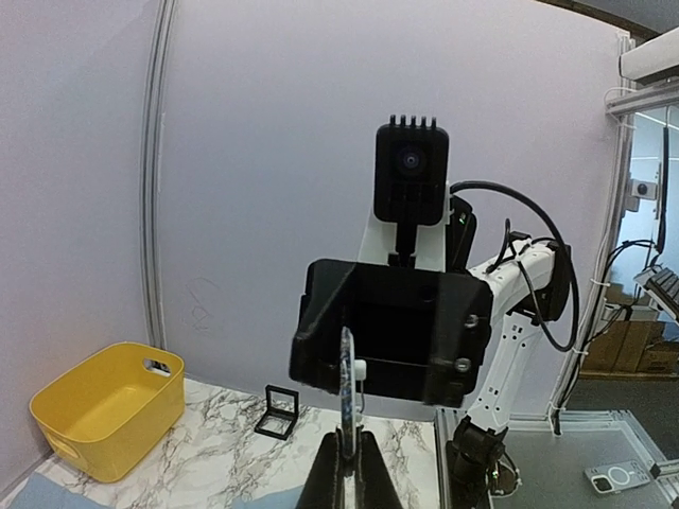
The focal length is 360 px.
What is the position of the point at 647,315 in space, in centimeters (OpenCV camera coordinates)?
(71.2, 12.7, 63.2)

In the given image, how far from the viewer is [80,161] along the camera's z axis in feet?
1.764

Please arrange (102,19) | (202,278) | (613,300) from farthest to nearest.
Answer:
(202,278)
(613,300)
(102,19)

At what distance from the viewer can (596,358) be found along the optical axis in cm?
230.0

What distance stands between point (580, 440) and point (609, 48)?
2.849 ft

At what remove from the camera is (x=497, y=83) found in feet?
1.928

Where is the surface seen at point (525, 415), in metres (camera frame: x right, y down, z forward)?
(0.429, 0.367, 0.729)

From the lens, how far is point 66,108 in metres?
0.471

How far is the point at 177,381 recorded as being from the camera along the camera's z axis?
616mm

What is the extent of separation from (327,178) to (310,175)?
1.39 inches

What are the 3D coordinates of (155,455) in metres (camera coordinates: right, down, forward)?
(-0.352, 0.358, 0.531)

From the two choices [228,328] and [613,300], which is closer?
[613,300]

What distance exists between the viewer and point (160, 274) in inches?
31.94

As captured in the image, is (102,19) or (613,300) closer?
(102,19)

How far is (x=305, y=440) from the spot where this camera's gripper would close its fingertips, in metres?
0.632

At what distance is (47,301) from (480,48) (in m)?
0.943

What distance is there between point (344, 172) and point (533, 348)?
18.22 inches

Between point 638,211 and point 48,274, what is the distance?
1165 mm

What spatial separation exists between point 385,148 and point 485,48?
0.602 m

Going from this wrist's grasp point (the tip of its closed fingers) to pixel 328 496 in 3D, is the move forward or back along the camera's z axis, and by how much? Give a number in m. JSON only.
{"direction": "back", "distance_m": 0.031}

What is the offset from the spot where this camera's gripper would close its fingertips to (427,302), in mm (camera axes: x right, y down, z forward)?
(39, -33, 78)

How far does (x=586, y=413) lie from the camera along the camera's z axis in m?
0.731

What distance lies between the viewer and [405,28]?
58.9 cm

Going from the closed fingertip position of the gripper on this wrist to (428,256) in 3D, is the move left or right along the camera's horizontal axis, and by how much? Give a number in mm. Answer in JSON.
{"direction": "right", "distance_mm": 42}

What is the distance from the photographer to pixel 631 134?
537mm

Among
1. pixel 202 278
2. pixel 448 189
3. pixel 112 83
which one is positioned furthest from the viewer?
pixel 202 278
